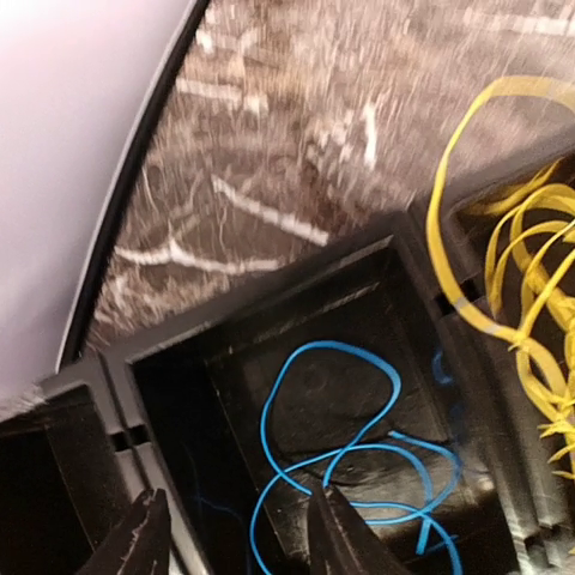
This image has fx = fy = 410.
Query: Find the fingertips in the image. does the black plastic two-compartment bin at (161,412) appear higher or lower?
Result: higher
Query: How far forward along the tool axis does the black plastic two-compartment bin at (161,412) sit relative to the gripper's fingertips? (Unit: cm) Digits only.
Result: 5.5
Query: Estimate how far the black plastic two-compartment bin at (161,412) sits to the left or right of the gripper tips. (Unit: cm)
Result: left: 2.9
